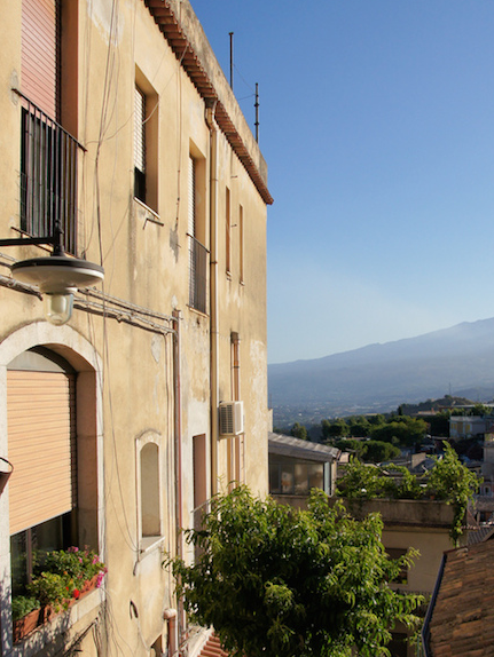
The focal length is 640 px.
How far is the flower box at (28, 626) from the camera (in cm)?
491.4
